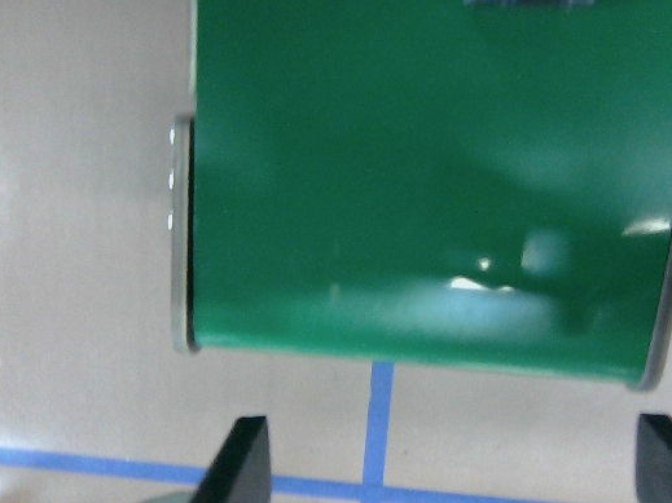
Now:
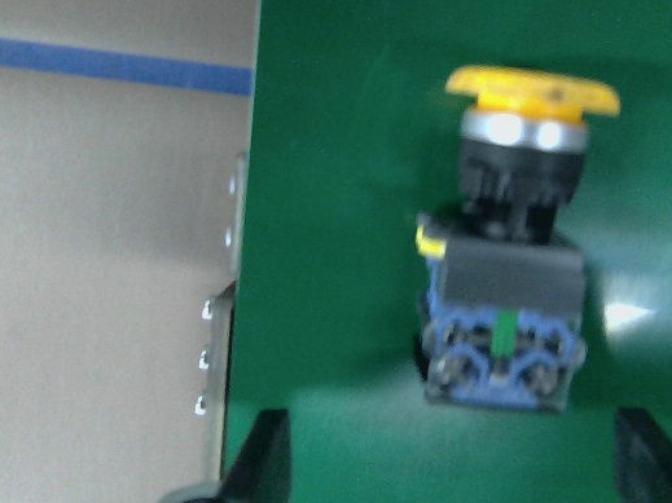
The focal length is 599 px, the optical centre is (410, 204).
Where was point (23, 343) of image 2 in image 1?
[19, 257]
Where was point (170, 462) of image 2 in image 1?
[155, 360]
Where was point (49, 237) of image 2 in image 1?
[33, 160]
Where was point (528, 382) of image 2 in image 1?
moved
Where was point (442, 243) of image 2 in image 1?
moved
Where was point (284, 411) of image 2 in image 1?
moved
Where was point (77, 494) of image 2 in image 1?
[76, 390]
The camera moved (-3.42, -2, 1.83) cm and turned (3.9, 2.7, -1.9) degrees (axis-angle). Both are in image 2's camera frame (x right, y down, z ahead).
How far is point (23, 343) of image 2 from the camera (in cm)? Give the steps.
Same point in image 1: (19, 257)
Lens distortion: small
Without the rotation = (19, 257) rotated by (-3.9, -2.7, 1.9) degrees = (-28, 287)
Parallax in y = 287 − 343 = -56 px
Pixels from centre = 287 − 204 = 83 px
Depth = (focal length × move down − pixels from centre × move ahead) / parallax = (599 × (-2) − 83 × 1.83) / (-56) = (-1198 − 151.89) / (-56) = -1349.89 / (-56) = 24.1 cm
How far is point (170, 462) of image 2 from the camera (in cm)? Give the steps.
Same point in image 1: (155, 360)
Lens distortion: small
Without the rotation = (155, 360) rotated by (-3.9, -2.7, 1.9) degrees = (109, 399)
Parallax in y = 399 − 462 = -63 px
Pixels from centre = 399 − 204 = 195 px
Depth = (focal length × move down − pixels from centre × move ahead) / parallax = (599 × (-2) − 195 × 1.83) / (-63) = (-1198 − 356.85) / (-63) = -1554.85 / (-63) = 24.7 cm
